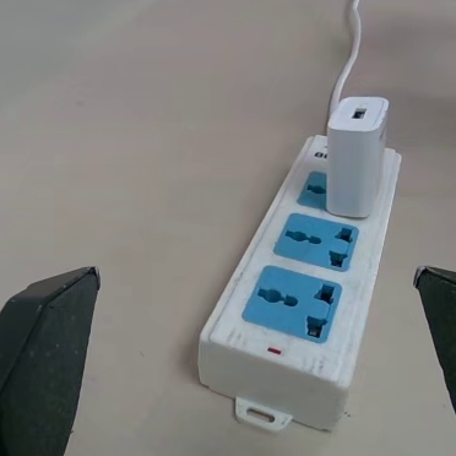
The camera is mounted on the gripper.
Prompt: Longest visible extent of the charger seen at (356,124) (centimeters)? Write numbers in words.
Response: six centimetres

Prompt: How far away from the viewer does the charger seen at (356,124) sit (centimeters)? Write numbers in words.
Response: twenty-one centimetres

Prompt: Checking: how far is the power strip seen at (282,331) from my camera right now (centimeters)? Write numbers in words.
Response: eighteen centimetres

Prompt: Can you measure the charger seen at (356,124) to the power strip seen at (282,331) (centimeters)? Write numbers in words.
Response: ten centimetres

